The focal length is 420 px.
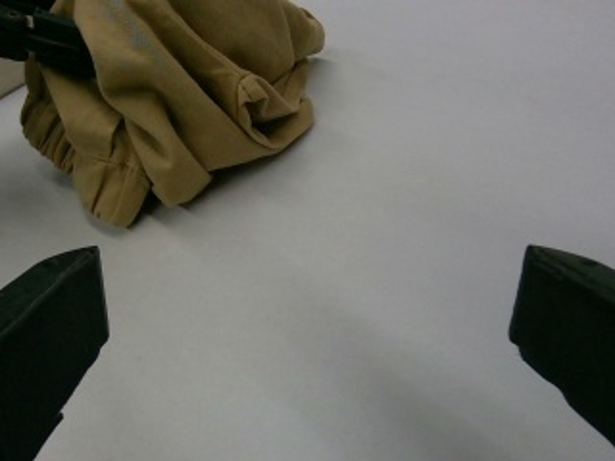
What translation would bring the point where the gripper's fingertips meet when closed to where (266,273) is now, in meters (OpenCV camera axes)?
(-0.018, 0.014, 0.082)

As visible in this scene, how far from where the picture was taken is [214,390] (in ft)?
0.53

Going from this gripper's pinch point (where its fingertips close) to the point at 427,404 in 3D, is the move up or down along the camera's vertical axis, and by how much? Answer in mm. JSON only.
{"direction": "down", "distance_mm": 54}

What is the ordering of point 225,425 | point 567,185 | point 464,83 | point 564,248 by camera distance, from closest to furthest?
1. point 225,425
2. point 564,248
3. point 567,185
4. point 464,83

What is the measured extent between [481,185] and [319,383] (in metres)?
0.12

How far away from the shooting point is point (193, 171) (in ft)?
0.71

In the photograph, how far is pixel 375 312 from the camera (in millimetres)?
174

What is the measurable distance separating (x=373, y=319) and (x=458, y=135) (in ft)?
0.41

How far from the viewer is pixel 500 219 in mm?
196

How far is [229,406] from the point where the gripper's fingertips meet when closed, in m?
0.08

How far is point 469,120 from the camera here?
0.803 feet

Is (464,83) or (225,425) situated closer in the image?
(225,425)

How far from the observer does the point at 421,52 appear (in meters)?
0.30

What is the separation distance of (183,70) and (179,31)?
0.061ft

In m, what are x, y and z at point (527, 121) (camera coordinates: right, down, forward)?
(0.118, -0.059, 0.236)

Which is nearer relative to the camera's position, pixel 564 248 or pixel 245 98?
pixel 564 248

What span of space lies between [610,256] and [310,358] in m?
0.13

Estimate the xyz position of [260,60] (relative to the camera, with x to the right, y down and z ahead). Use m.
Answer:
(-0.028, -0.099, 0.242)

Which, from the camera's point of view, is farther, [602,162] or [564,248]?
[602,162]

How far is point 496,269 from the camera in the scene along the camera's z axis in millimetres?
179

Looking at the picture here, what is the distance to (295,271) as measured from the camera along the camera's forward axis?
19.3 centimetres

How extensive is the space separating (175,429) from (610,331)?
14.0cm

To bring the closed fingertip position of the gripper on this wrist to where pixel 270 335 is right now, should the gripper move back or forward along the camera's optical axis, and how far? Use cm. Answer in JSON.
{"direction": "forward", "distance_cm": 6.1}

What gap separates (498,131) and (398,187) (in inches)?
2.61

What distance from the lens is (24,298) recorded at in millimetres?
65

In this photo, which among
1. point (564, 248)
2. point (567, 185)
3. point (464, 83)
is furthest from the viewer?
point (464, 83)

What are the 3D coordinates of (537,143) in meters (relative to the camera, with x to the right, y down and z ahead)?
(0.117, -0.045, 0.224)
